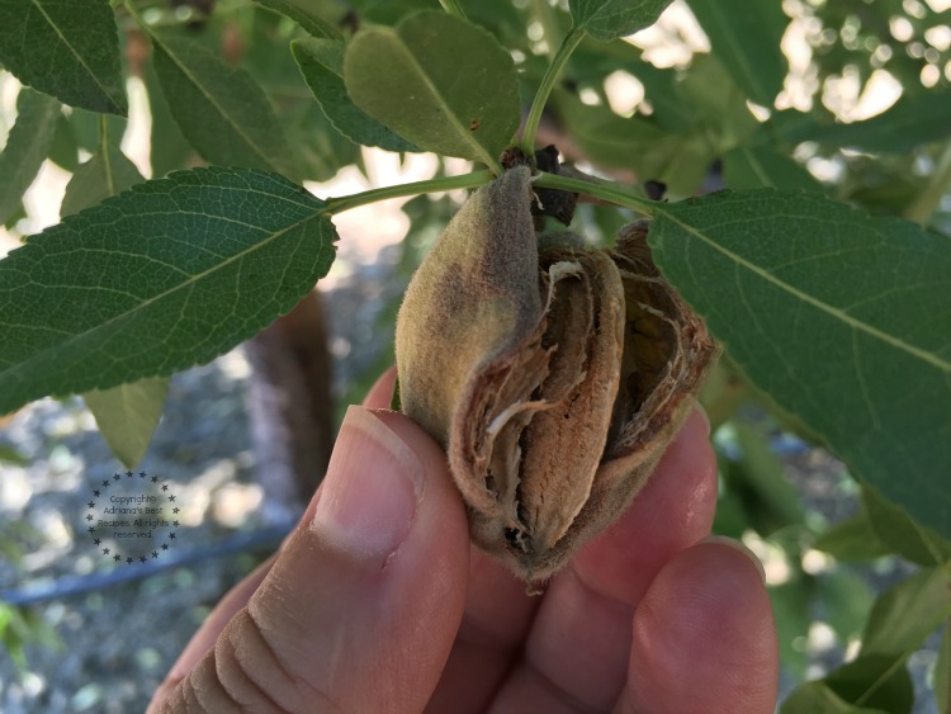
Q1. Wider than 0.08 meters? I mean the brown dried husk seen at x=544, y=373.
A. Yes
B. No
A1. B

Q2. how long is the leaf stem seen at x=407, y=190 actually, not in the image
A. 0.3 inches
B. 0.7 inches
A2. B

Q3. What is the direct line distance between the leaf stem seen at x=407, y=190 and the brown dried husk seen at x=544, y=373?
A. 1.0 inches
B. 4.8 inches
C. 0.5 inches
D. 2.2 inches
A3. A

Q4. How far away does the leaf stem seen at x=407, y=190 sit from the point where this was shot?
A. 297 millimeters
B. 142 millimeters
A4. B

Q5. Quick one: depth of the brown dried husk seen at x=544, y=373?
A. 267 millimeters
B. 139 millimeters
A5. B

